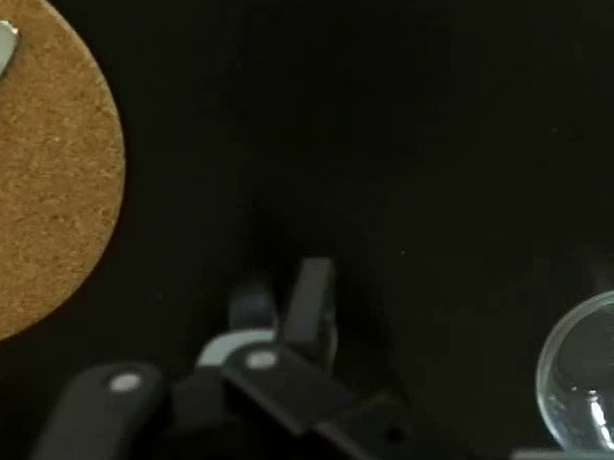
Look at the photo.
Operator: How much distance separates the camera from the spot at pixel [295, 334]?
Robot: Approximately 0.127 metres.
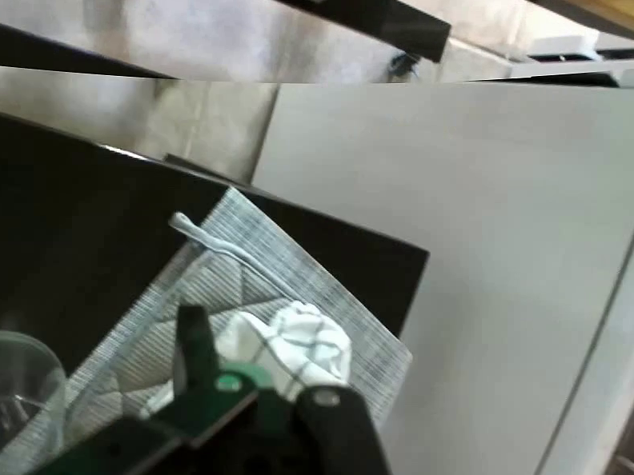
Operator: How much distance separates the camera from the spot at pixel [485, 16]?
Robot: Approximately 1.175 metres.
